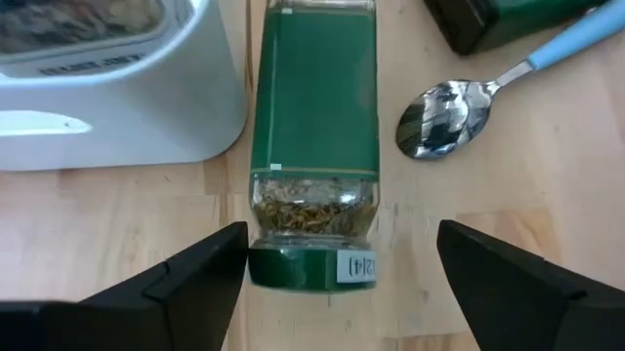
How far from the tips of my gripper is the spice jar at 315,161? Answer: Approx. 1 inch
